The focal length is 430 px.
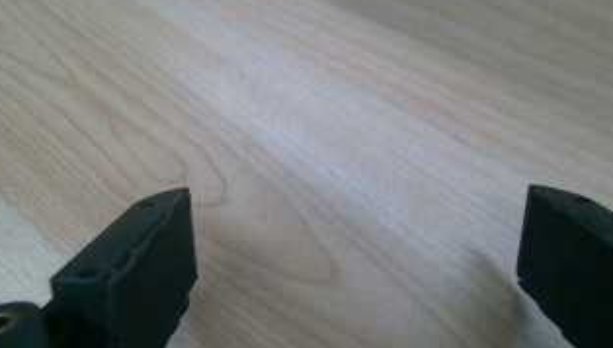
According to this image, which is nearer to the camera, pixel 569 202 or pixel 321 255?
pixel 569 202

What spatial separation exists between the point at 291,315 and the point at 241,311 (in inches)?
0.50

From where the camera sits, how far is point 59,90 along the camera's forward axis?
0.140 metres

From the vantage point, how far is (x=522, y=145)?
0.126 meters

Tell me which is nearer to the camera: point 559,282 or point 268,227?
point 559,282

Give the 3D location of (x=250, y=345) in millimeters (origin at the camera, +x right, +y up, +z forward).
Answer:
(-13, -41, 101)

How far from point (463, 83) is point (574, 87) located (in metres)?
0.037

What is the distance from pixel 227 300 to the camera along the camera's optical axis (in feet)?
0.350

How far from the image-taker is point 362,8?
15.5 cm

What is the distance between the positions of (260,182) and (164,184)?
0.090 ft

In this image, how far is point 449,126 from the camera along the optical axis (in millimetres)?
130

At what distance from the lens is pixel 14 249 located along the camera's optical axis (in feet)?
0.376

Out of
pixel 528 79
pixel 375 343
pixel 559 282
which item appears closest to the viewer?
pixel 559 282

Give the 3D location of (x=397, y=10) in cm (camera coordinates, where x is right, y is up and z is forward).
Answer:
(3.3, 6.0, 15.4)

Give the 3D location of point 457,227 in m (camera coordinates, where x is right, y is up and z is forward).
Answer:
(0.041, -0.015, 0.114)

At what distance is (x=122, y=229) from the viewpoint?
0.073 m

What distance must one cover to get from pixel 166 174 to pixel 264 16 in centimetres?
6.9

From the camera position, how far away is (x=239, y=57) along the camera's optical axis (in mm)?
145

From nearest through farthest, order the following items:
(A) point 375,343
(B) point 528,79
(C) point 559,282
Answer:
(C) point 559,282, (A) point 375,343, (B) point 528,79

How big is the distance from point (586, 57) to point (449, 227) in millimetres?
84

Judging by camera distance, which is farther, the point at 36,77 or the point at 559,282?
the point at 36,77

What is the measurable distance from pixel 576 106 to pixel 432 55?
0.160 feet

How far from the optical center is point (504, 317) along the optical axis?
0.337 ft
